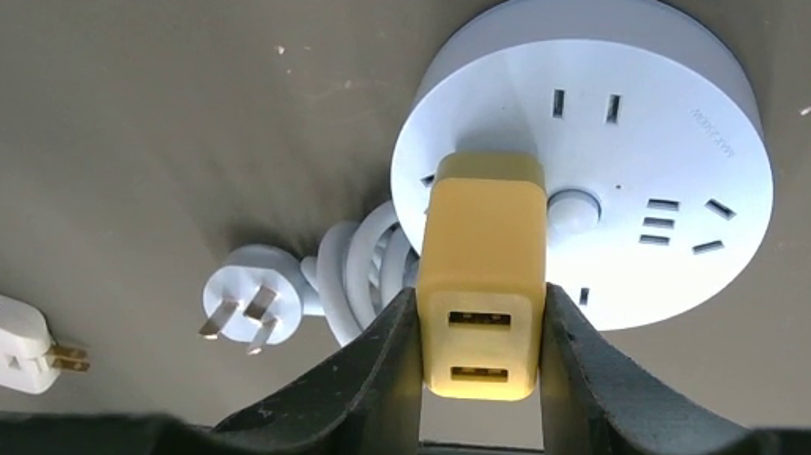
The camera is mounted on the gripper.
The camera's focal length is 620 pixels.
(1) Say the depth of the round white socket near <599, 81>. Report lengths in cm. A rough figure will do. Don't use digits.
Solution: fourteen centimetres
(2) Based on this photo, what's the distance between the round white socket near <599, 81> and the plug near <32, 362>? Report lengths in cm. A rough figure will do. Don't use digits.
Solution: thirty-three centimetres
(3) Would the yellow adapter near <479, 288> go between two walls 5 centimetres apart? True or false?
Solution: true
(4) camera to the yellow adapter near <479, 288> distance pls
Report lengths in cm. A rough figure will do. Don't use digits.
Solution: twelve centimetres
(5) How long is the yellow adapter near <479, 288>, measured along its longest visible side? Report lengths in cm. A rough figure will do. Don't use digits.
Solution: six centimetres
